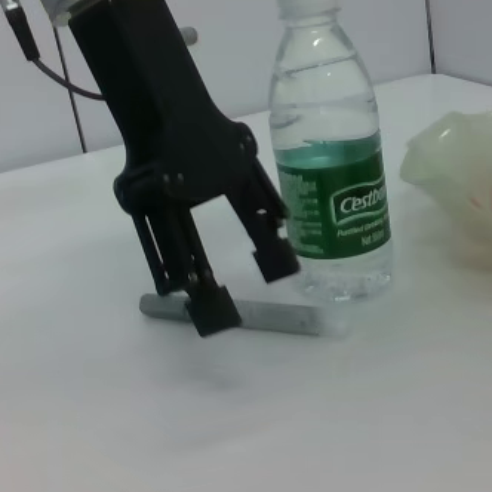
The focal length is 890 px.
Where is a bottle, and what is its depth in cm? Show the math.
Location: (323, 119)
Opposite edges: (273, 146), (379, 131)
Span in pixels = sqrt((379 - 273)^2 + (146 - 131)^2) = 107 px
True span ≈ 5.8 cm
Depth = focal length * true span / span in pixels = 890 * 5.8 / 107 = 48.2 cm
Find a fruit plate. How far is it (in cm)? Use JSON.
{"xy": [455, 159], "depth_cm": 59.3}
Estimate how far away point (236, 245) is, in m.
0.608
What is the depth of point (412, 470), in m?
0.355
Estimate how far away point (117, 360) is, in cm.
47.7
